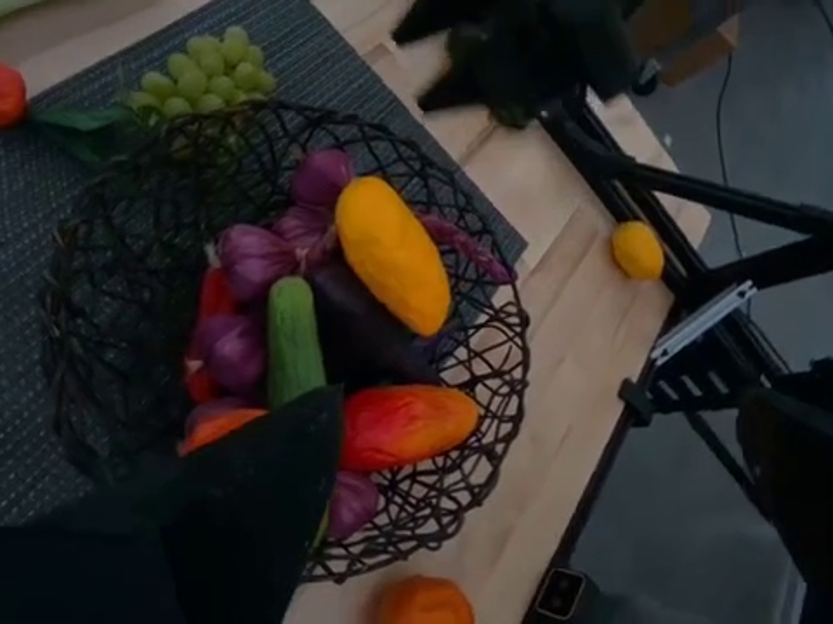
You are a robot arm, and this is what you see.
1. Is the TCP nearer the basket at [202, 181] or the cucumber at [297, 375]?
The closer one is the cucumber.
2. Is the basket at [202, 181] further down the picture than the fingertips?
No.
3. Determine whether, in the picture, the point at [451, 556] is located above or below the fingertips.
In the picture, the point at [451, 556] is below the fingertips.
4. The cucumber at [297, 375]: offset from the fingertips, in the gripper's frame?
The gripper should go 5.2 inches to the left, 3.7 inches down and 8.3 inches forward.
